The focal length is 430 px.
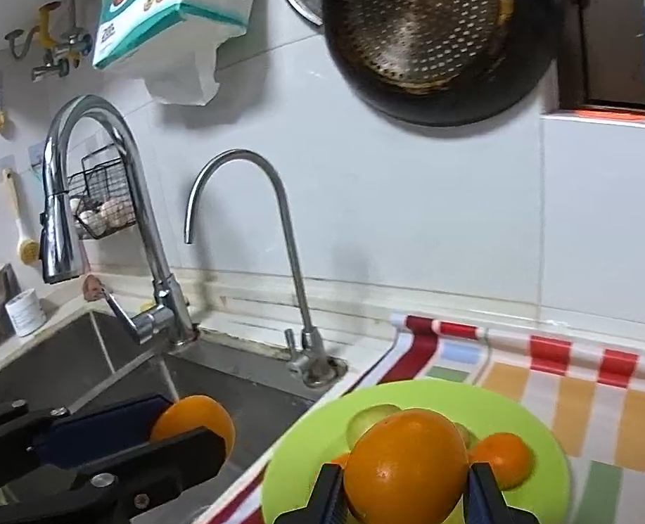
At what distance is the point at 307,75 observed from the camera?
18.25 inches

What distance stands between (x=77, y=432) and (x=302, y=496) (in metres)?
0.195

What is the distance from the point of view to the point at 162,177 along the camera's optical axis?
699 millimetres

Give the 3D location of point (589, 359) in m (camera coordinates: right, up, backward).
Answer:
(0.248, -0.082, -0.341)

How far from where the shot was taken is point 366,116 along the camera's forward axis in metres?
0.439

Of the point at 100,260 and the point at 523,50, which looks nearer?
the point at 523,50

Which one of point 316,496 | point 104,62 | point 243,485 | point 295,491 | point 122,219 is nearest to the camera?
point 316,496

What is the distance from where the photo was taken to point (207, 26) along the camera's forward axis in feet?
1.356

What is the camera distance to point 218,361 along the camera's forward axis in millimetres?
567

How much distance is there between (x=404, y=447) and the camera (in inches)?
3.88

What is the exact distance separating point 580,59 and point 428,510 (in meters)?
0.432

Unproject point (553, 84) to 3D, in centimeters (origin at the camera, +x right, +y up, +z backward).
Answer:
(20.5, 18.3, -34.9)

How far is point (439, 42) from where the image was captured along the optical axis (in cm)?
32.3

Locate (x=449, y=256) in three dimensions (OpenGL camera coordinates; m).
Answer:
(0.129, 0.008, -0.436)

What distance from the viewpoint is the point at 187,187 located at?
66.7cm

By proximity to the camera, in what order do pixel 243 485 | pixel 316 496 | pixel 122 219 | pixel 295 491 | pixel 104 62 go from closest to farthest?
pixel 316 496, pixel 295 491, pixel 243 485, pixel 104 62, pixel 122 219

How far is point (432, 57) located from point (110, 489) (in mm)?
363

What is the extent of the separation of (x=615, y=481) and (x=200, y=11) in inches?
22.44

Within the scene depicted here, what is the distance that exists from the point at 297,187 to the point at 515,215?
10.25 inches

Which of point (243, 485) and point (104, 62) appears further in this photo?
point (104, 62)

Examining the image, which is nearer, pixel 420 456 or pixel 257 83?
pixel 420 456

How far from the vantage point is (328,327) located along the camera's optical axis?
551 millimetres

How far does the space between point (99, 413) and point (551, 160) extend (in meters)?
0.375
